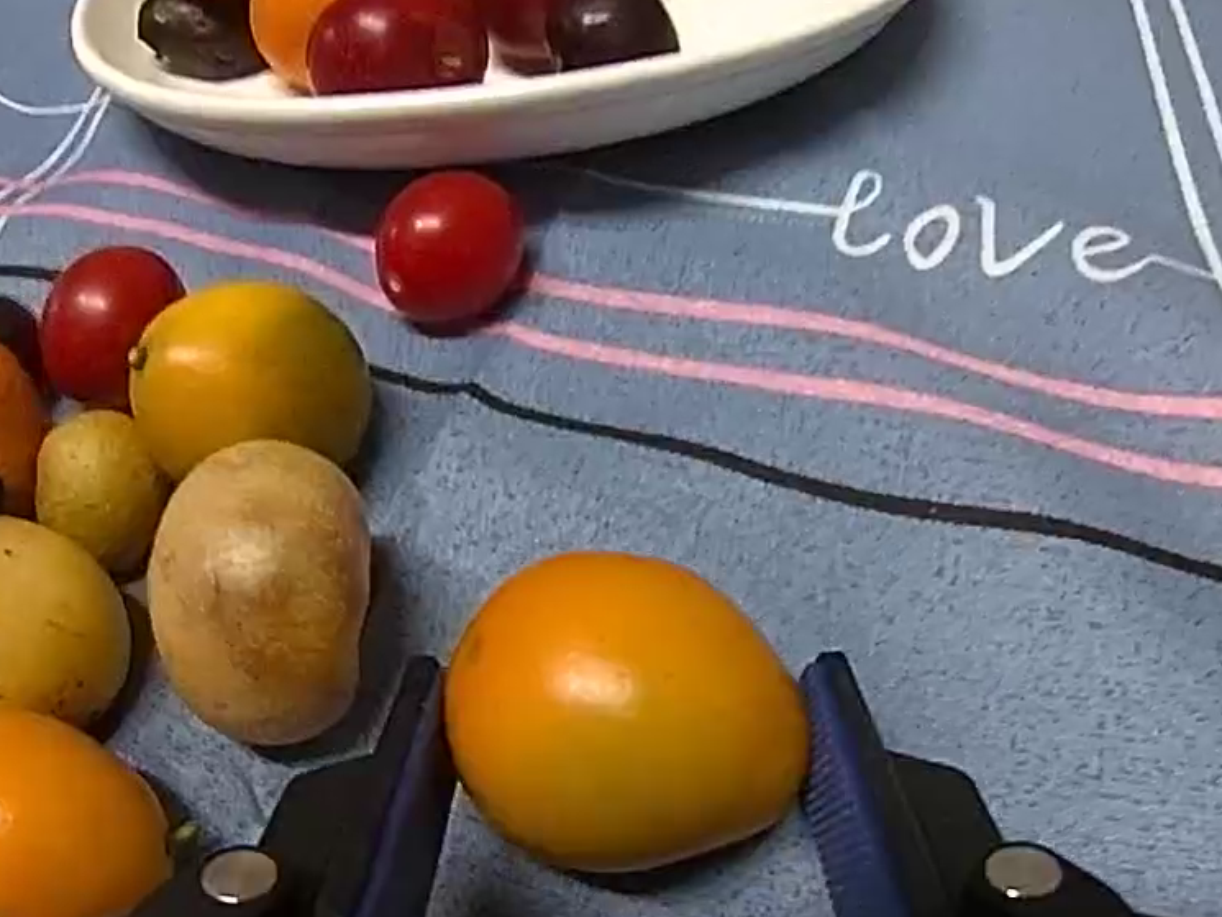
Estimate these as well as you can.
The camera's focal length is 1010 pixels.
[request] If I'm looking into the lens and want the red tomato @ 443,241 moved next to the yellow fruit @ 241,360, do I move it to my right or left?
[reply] right
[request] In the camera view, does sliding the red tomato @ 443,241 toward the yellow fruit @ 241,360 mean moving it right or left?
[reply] left
